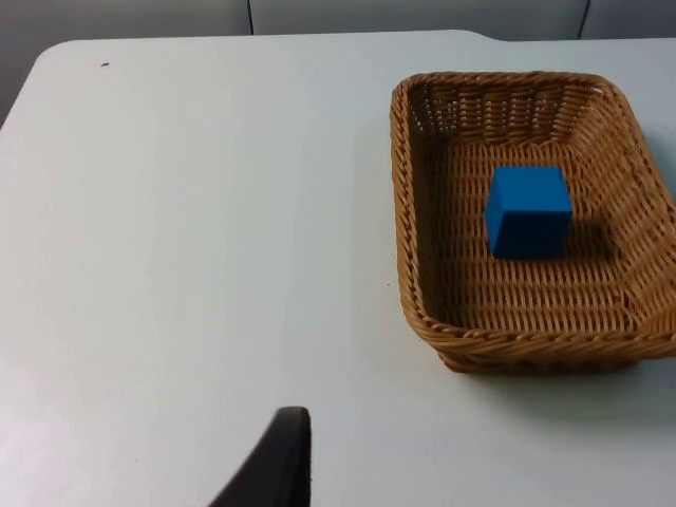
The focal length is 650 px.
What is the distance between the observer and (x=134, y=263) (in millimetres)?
528

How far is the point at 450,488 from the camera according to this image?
15.72 inches

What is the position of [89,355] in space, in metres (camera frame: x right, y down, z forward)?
(-0.182, 0.065, 0.470)

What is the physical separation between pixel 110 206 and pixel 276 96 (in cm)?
21.2

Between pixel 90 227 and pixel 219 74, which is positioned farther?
pixel 219 74

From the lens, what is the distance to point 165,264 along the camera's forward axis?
0.526 metres

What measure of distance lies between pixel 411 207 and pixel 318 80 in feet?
0.941

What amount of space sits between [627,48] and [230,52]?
44.4 cm

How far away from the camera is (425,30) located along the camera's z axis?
2.652 ft

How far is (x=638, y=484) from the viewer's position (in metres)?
0.399

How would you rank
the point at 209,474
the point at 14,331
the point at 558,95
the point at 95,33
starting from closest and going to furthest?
the point at 209,474
the point at 14,331
the point at 558,95
the point at 95,33

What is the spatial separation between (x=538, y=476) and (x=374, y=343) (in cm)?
13.9

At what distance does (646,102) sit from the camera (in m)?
0.659

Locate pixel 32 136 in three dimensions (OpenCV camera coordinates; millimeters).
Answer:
(-304, -126, 642)

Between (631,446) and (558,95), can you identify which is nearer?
(631,446)

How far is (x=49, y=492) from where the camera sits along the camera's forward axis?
40.4 centimetres

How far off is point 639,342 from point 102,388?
34.9 cm

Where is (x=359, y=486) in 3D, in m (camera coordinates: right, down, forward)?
(0.011, 0.136, 0.401)

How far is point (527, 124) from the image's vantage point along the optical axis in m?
0.597

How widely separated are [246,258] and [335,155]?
14.7 cm

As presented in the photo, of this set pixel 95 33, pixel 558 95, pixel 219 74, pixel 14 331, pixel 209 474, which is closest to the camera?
pixel 209 474

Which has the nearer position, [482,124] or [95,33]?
[482,124]

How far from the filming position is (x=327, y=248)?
0.533 m
